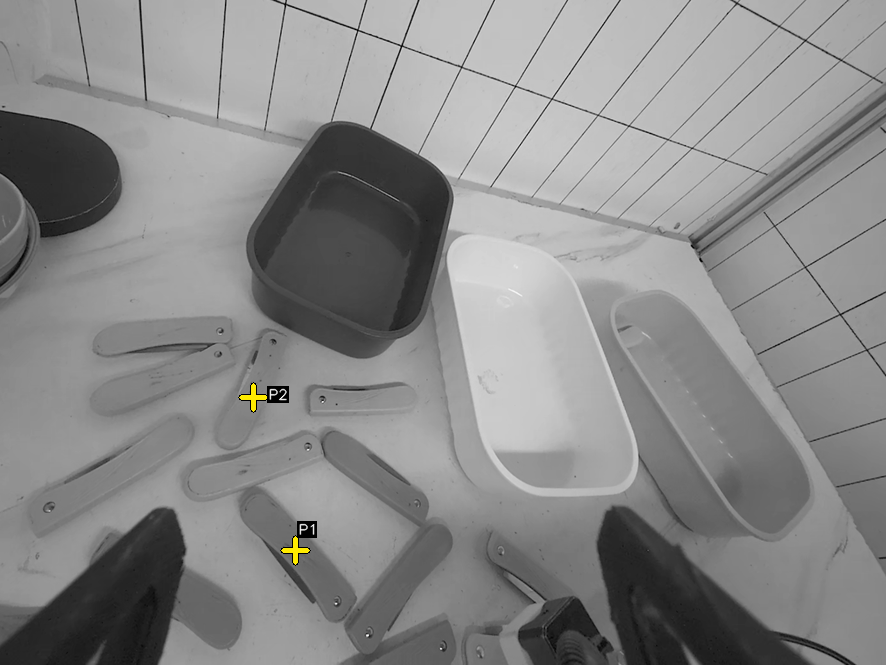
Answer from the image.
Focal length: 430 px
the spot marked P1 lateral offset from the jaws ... Left by 2.3 inches.
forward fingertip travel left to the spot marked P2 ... 8.0 inches.
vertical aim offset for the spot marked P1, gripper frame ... Down by 7.9 inches.
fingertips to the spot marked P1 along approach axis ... 4.9 inches.
